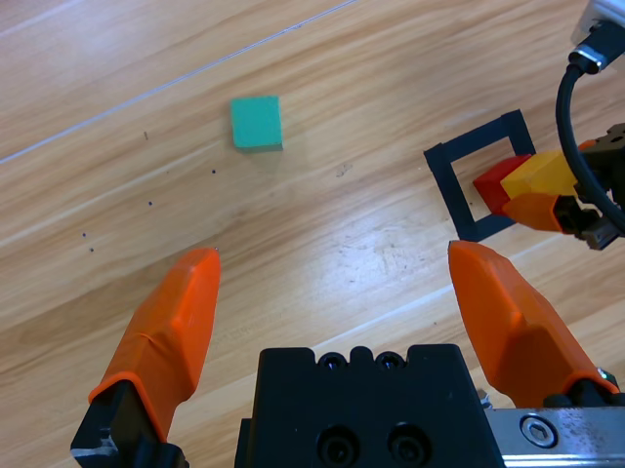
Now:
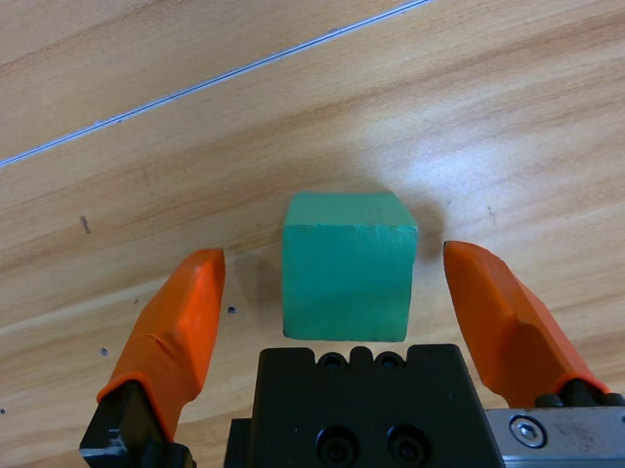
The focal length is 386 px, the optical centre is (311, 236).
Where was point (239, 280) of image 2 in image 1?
[216, 155]
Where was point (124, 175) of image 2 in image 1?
[164, 110]
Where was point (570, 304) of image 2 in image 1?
[368, 151]
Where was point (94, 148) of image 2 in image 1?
[152, 100]
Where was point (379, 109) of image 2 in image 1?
[267, 73]
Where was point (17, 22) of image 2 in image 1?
[125, 54]
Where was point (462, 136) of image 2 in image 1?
[302, 81]
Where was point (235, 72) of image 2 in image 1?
[210, 65]
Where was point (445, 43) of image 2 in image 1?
[288, 47]
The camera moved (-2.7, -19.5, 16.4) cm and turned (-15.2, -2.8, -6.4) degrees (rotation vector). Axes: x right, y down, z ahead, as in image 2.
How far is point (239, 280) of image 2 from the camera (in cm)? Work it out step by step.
Match in image 1: (216, 155)
Lens distortion: small
Without the rotation = (216, 155) rotated by (15.2, 2.8, 6.4) degrees = (244, 30)
Shift in y = 30 - 280 = -250 px
Pixels from centre = 30 - 236 = -206 px
Depth = (focal length × move down - pixels from centre × move ahead) / shift = (386 × (-19.5) - (-206) × 16.4) / (-250) = (-7527 - (-3378.4)) / (-250) = -4148.6 / (-250) = 16.6 cm
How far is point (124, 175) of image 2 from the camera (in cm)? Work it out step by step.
Match in image 1: (164, 110)
Lens distortion: small
Without the rotation = (164, 110) rotated by (15.2, 2.8, 6.4) degrees = (189, -31)
Shift in y = -31 - 175 = -206 px
Pixels from centre = -31 - 236 = -267 px
Depth = (focal length × move down - pixels from centre × move ahead) / shift = (386 × (-19.5) - (-267) × 16.4) / (-206) = (-7527 - (-4378.8)) / (-206) = -3148.2 / (-206) = 15.3 cm
